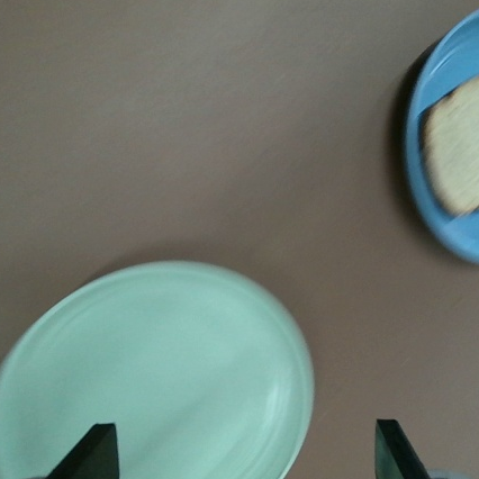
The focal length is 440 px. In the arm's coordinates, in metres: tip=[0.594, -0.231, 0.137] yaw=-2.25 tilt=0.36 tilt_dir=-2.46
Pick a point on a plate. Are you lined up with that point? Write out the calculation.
Plate: at (179, 352)
Spot straight below the gripper: (189, 327)
Gap right in the image: about -0.007 m
Gap up in the image: about -0.017 m
Image right, in the arm's axes = (cos(yaw), sin(yaw)) = (cos(-2.25), sin(-2.25)) = (-0.628, -0.778)
Image up, in the arm's axes = (-sin(yaw), cos(yaw)) = (0.778, -0.628)
Move = gap right * image right + gap up * image up = -0.007 * (-0.628, -0.778) + (-0.017) * (0.778, -0.628) = (-0.009, 0.016) m
Goal = tip + move = (0.594, -0.231) + (-0.009, 0.016) = (0.585, -0.215) m
Distance to move = sqrt((-0.009)^2 + 0.016^2) = 0.018 m
Lined up (within 0.02 m)? 0.018 < 0.02, so yes
